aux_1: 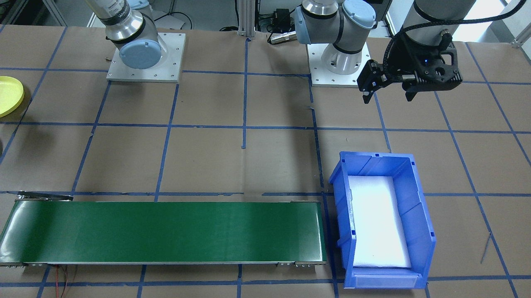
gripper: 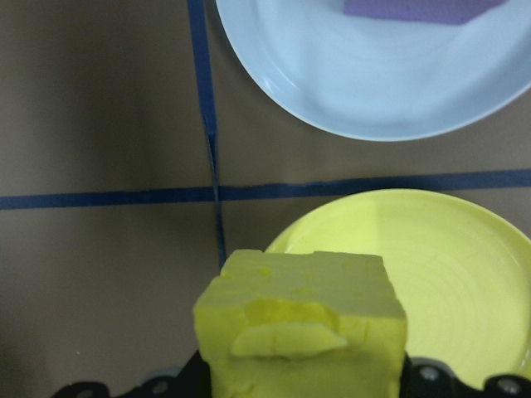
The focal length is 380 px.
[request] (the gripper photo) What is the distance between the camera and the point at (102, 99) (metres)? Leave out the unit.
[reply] 0.253
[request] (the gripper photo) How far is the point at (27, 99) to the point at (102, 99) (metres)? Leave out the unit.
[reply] 0.059
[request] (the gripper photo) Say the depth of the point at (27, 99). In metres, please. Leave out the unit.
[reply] 0.265
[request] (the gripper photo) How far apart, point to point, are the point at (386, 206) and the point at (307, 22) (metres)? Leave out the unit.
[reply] 0.117
